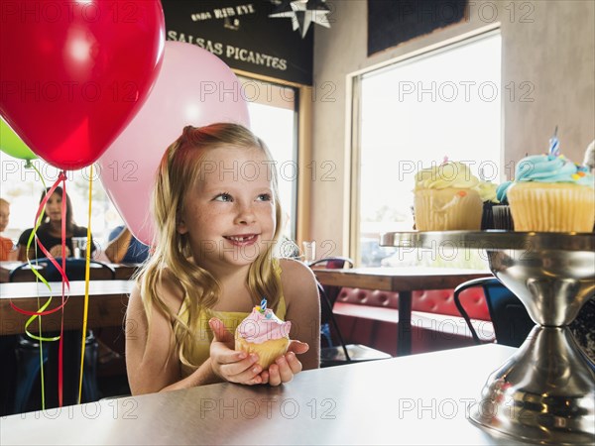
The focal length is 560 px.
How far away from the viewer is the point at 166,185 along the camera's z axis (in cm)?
128

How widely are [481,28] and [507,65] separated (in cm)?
45

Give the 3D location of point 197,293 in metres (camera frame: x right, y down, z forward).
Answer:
(-0.21, 0.15, 1.19)

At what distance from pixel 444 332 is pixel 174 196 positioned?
2.93 metres

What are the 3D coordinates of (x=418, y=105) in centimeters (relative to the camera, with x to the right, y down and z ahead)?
(118, -114, 542)

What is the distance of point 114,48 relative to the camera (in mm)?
983

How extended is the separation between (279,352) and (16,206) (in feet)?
15.8

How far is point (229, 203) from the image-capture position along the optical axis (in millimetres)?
1175

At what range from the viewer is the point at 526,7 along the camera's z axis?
14.2ft

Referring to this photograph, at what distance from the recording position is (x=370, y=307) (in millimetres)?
4902

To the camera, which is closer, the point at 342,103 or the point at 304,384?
the point at 304,384

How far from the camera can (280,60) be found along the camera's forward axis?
6141 mm

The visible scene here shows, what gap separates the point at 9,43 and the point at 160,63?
0.89ft

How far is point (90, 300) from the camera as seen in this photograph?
5.81ft

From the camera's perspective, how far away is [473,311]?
4.25 meters

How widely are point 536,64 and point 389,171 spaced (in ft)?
6.30

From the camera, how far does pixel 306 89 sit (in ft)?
21.1

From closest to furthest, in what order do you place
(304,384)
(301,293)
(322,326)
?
(304,384) < (301,293) < (322,326)

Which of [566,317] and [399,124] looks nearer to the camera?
[566,317]

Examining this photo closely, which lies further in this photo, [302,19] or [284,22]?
[284,22]

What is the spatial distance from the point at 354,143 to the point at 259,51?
4.66 ft

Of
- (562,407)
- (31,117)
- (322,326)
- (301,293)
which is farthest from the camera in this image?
(322,326)

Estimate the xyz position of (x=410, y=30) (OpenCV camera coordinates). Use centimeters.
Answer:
(106, -182, 527)
